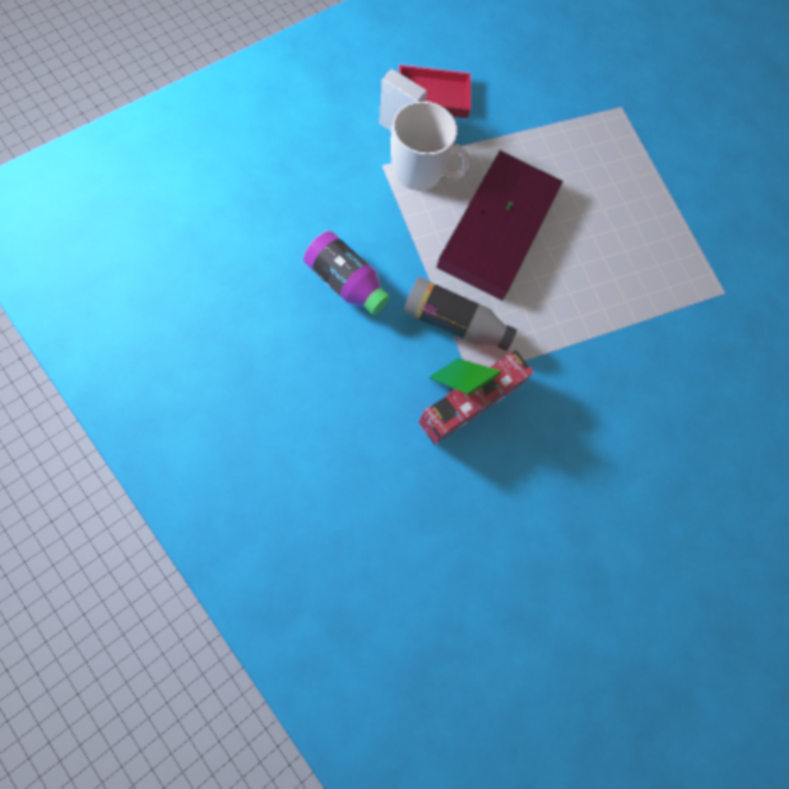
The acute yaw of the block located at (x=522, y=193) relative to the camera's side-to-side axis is 63 deg.
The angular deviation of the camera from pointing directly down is 17 deg.
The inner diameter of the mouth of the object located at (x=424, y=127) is 2.9 inches.
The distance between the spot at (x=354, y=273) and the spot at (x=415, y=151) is 6.6 inches.
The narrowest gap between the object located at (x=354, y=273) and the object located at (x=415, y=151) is 4.9 inches.
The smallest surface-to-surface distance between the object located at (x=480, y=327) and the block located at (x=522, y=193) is 1.3 inches.
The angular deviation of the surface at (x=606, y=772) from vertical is 90 deg.
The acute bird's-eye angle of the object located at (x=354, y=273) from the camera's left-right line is 44 deg.
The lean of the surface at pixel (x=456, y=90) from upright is 89 deg.
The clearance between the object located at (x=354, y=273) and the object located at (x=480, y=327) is 0.9 inches.
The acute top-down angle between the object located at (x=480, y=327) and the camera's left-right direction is 25 deg.
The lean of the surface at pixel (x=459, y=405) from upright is 90 deg.
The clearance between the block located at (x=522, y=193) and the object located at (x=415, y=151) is 0.9 inches.
